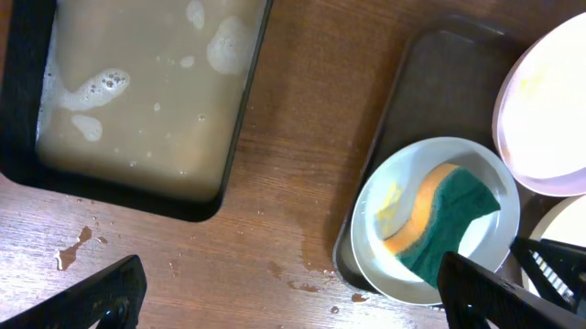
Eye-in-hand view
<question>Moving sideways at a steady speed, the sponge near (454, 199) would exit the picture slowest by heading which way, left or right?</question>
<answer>left</answer>
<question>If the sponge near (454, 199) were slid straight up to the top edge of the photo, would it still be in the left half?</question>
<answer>no</answer>
